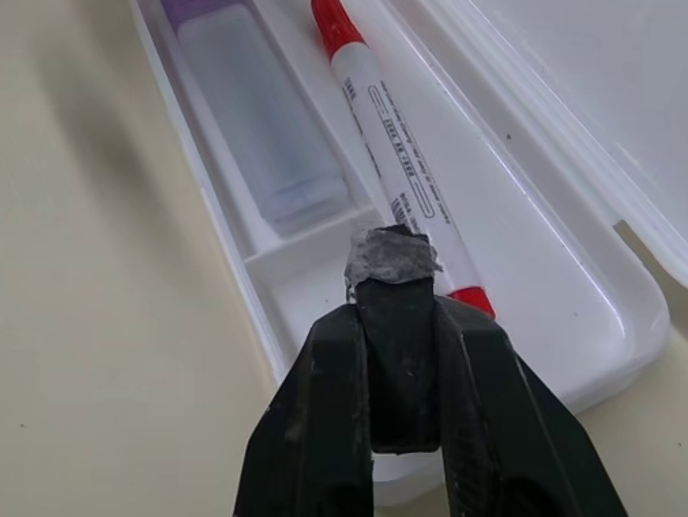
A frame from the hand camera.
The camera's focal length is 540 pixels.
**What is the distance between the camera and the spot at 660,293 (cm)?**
Maybe 14.0 centimeters.

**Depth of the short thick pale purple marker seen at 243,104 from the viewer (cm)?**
I'd estimate 17.3 centimeters.

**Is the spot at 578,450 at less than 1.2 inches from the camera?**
No

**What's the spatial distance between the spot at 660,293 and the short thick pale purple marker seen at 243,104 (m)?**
It's about 0.134 meters.

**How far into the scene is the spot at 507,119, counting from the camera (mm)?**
It's about 165 millimeters away.

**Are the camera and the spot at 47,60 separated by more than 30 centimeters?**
No

